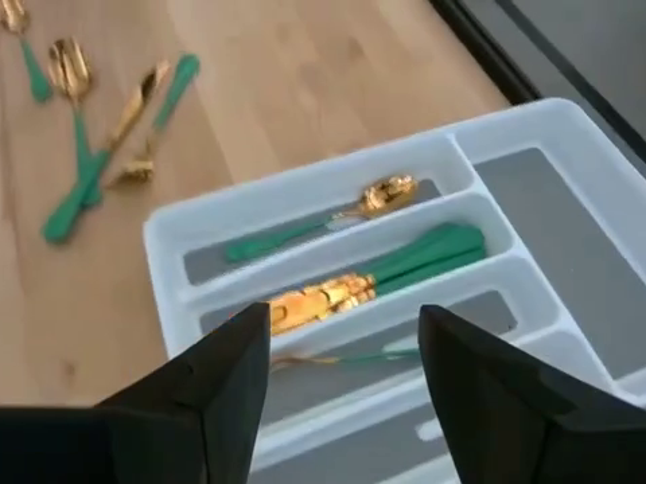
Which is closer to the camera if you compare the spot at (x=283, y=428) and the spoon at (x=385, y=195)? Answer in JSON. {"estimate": "spot at (x=283, y=428)"}
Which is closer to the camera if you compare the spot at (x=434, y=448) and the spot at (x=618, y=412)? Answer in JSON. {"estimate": "spot at (x=618, y=412)"}
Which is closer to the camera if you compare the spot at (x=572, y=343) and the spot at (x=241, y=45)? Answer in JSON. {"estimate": "spot at (x=572, y=343)"}
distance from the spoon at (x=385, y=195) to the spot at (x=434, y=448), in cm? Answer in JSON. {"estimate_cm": 20}
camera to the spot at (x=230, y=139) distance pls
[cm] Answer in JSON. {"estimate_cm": 42}
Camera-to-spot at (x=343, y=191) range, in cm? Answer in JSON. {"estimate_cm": 38}
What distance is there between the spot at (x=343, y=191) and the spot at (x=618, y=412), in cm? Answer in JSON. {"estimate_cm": 32}
